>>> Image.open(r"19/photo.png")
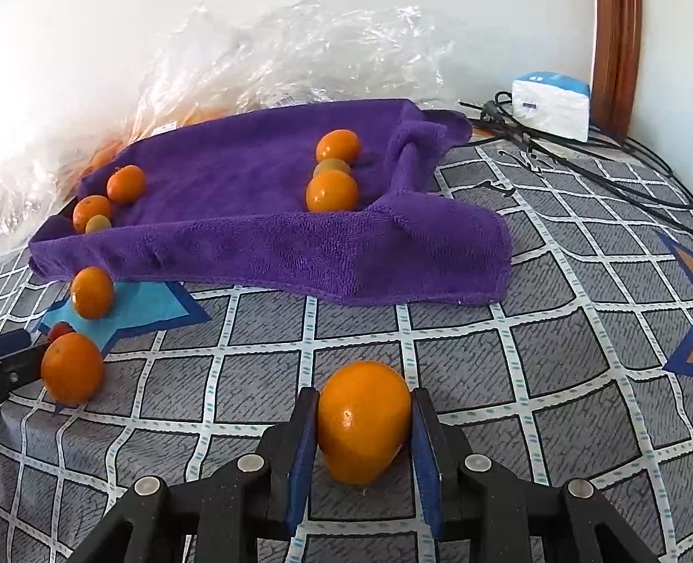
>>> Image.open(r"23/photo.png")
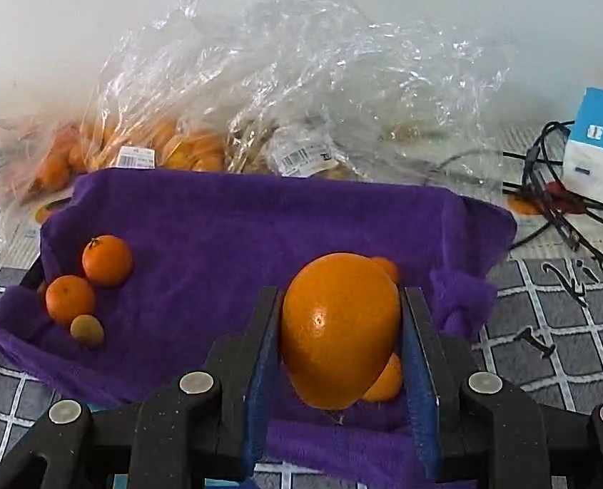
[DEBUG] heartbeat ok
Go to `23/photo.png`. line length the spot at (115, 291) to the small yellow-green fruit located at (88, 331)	51 mm
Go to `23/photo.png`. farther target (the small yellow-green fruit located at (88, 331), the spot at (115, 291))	the spot at (115, 291)
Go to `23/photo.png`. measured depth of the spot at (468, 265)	290 mm
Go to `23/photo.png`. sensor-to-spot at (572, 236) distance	315 mm
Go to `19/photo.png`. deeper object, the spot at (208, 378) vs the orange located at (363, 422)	the spot at (208, 378)
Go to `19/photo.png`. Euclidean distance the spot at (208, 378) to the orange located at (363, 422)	82 mm
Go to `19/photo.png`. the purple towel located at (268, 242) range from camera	163 mm
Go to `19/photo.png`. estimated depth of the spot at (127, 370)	151 mm
